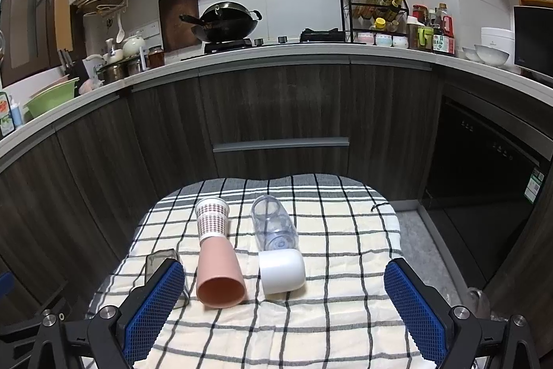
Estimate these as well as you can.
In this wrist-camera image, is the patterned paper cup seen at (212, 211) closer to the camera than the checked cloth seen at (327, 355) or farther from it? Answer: farther
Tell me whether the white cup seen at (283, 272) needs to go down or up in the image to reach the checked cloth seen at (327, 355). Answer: down
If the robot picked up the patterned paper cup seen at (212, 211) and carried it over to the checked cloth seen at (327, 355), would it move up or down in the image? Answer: down
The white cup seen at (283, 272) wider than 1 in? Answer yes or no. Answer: yes
